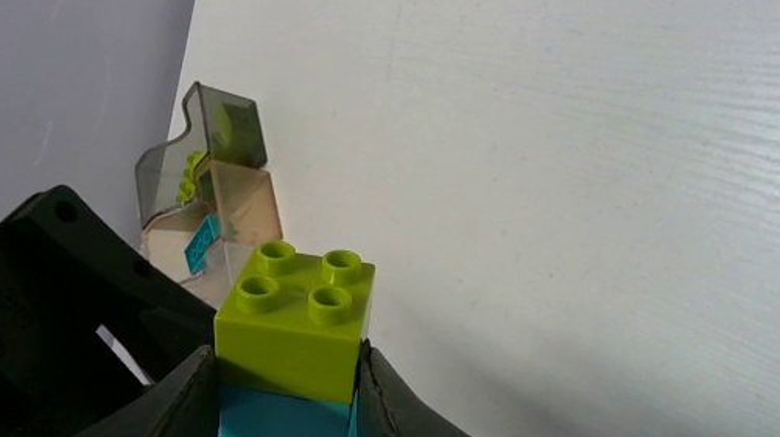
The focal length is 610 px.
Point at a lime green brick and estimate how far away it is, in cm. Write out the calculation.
Location: (293, 314)
Edge pixels: (224, 306), (366, 331)
Size in the image = sqrt((366 - 224)**2 + (331 - 306)**2) = 144 px
Real size ~ 3.2 cm
Distance = focal length * real size / size in the image = 610 * 3.2 / 144 = 13.6 cm
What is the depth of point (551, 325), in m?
0.344
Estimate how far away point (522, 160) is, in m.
0.362
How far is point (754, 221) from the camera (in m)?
0.268
